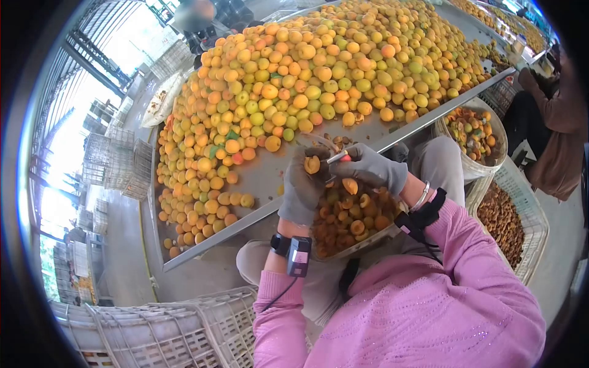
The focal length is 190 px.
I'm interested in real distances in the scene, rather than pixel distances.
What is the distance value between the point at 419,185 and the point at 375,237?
0.30 m

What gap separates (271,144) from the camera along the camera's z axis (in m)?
0.53

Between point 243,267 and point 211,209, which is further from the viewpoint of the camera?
point 211,209

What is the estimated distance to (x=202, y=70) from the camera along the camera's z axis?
46.7 cm

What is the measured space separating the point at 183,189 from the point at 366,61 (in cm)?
69.8

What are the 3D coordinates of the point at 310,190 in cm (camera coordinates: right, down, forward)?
(0.2, 0.8, 34.3)

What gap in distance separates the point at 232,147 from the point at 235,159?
3.8 centimetres

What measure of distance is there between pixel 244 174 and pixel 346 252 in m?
0.41

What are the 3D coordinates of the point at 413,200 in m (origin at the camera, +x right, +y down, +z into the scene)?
(0.182, 0.027, 0.295)

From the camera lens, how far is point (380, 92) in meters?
0.46

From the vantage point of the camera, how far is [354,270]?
442mm

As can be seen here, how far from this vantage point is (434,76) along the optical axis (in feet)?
1.33

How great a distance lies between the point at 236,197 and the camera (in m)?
0.50

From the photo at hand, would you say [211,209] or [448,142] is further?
[211,209]

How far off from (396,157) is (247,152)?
0.66 metres

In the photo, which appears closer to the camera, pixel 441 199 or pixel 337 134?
pixel 441 199

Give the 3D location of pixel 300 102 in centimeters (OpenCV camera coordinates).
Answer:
(-2.7, -23.9, 50.8)

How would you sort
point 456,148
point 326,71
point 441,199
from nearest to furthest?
1. point 441,199
2. point 456,148
3. point 326,71

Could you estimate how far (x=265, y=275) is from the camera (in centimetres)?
31.0

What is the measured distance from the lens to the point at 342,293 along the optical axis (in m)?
0.37

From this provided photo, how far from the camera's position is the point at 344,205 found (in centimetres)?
59.8

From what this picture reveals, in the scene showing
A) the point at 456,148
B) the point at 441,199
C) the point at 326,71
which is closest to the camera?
the point at 441,199

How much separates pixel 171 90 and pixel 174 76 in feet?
0.64
